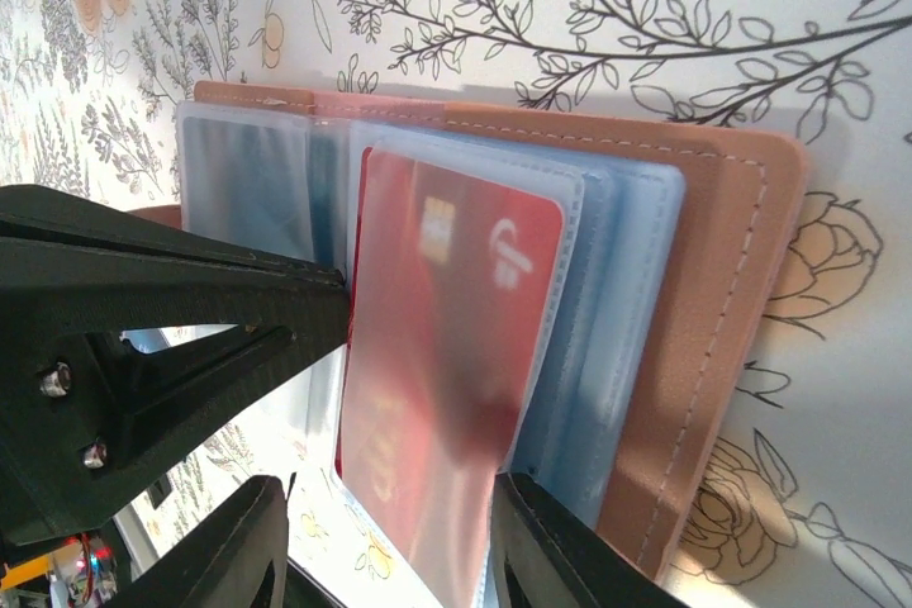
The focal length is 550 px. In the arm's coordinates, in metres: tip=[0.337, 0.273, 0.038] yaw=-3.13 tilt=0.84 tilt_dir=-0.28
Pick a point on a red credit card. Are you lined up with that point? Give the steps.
Red credit card: pixel (459, 241)
Spot straight below the gripper: (454, 471)
Offset right in the picture ~ 0.002 m
Offset up in the picture ~ 0.044 m
Picture right, in the arm's axes = (cos(yaw), sin(yaw)) = (cos(-3.13), sin(-3.13)) = (-1.000, -0.012)
Picture up, in the arm's axes = (-sin(yaw), cos(yaw)) = (0.012, -1.000)
Move = offset right * picture right + offset up * picture up = 0.002 * (-1.000, -0.012) + 0.044 * (0.012, -1.000) = (-0.001, -0.044) m
New position = tip + move = (0.337, 0.273) + (-0.001, -0.044) = (0.336, 0.229) m
Length of the move = sqrt((-0.001)**2 + (-0.044)**2) = 0.044 m
Lined up (within 0.02 m)? 0.044 >= 0.02, so no
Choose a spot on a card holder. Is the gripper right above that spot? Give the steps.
Card holder: pixel (742, 167)
Spot straight below the gripper: (454, 471)
Offset right in the picture ~ 0.041 m
Offset up in the picture ~ 0.056 m
Picture right, in the arm's axes = (cos(yaw), sin(yaw)) = (cos(-3.13), sin(-3.13)) = (-1.000, -0.012)
Picture up, in the arm's axes = (-sin(yaw), cos(yaw)) = (0.012, -1.000)
Move = offset right * picture right + offset up * picture up = 0.041 * (-1.000, -0.012) + 0.056 * (0.012, -1.000) = (-0.040, -0.056) m
New position = tip + move = (0.337, 0.273) + (-0.040, -0.056) = (0.297, 0.217) m
Length of the move = sqrt((-0.040)**2 + (-0.056)**2) = 0.069 m
Lined up (within 0.02 m)? 0.069 >= 0.02, so no
